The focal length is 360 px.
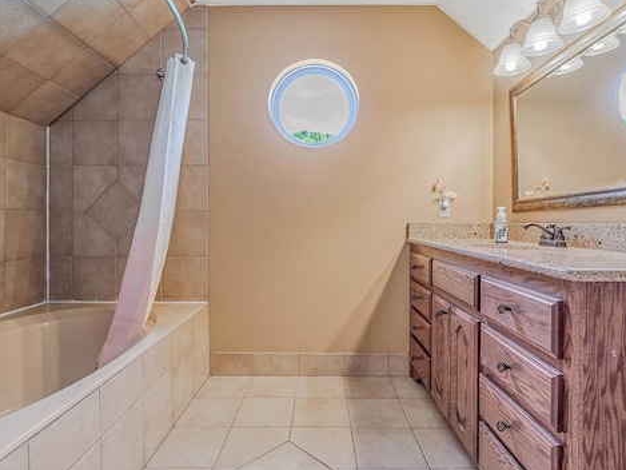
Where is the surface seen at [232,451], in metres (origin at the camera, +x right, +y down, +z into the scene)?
(-0.33, 0.89, 1.51)

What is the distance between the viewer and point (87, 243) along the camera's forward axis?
7.09 feet

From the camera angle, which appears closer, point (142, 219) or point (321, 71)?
point (142, 219)

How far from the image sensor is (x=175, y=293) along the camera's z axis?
2192 millimetres

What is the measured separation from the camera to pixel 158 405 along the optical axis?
1.54m

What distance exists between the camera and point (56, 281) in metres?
2.18

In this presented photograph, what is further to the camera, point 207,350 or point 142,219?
point 207,350

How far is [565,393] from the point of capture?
2.77 ft

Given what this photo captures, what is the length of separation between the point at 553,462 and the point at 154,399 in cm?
138

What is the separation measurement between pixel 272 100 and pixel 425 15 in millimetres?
1043

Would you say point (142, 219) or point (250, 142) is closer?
point (142, 219)

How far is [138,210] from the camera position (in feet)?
7.09

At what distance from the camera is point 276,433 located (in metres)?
1.64

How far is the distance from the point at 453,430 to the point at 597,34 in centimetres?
173

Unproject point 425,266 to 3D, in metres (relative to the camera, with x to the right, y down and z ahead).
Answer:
(0.57, 0.16, 1.84)

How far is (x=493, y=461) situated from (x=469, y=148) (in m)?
1.63

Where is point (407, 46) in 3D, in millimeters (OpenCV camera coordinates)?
(571, -1137, 2131)

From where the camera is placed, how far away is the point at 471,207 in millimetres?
2171

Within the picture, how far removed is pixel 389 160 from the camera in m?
2.15

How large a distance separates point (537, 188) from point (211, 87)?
73.9 inches

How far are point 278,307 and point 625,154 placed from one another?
178cm
